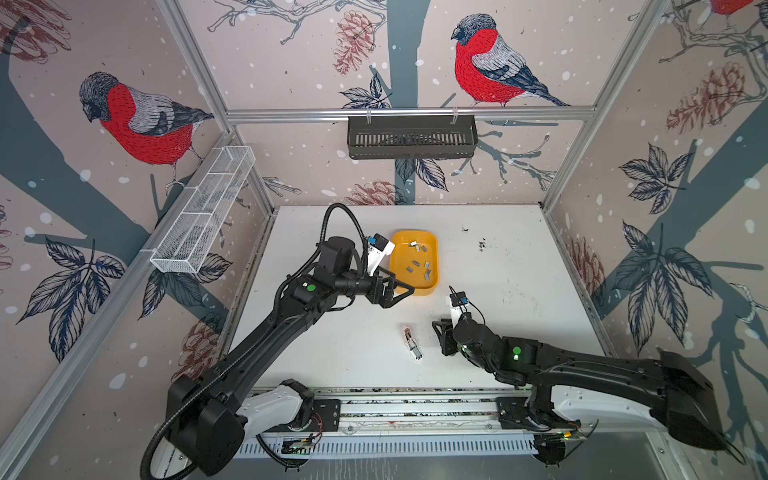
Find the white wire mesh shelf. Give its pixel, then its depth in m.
(181, 249), 0.710 m
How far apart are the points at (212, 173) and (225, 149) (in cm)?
10.7
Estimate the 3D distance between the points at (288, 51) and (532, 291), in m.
1.052
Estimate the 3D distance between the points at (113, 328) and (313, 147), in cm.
75.3
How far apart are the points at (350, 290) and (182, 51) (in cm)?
78.8
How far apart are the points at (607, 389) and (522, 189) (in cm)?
87.6
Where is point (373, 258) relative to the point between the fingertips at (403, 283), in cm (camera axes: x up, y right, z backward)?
6.6, -7.0, 6.2
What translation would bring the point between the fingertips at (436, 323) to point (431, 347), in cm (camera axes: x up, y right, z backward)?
-9.5, -0.7, -6.7
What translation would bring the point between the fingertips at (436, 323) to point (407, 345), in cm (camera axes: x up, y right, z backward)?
-8.2, -7.8, -5.4
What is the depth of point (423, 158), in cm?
111.1
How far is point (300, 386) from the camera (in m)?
0.677
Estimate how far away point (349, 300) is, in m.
0.662
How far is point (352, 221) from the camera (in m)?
0.653
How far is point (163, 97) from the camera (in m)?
0.729
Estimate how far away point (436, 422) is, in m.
0.742
